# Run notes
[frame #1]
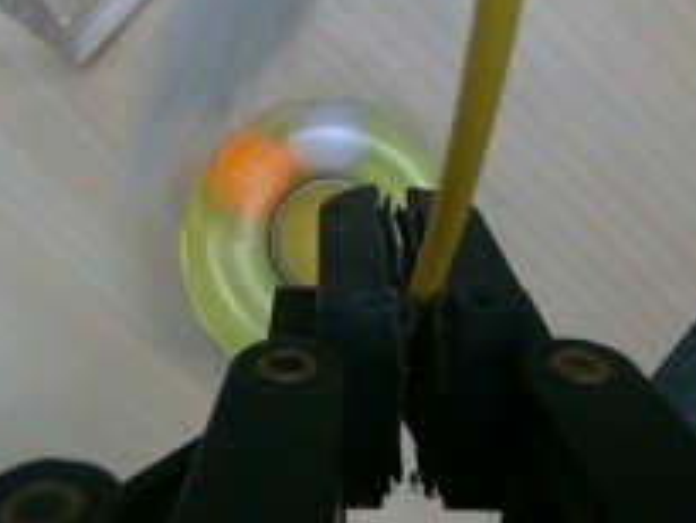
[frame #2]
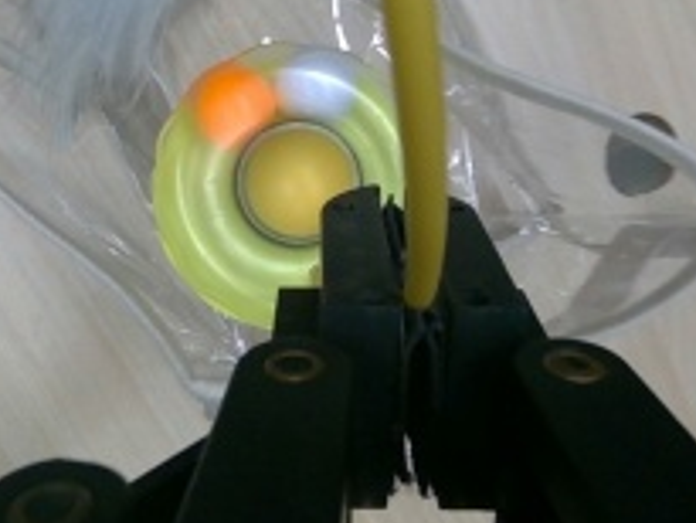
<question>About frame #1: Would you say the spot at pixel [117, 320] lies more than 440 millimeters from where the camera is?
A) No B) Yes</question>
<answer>A</answer>
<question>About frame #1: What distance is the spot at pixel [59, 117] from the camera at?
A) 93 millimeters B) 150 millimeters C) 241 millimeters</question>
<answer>C</answer>
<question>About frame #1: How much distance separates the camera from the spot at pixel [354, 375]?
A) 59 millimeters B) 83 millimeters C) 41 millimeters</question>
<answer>B</answer>
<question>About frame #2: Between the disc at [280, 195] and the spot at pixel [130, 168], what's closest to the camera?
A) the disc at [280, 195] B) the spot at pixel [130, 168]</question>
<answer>A</answer>
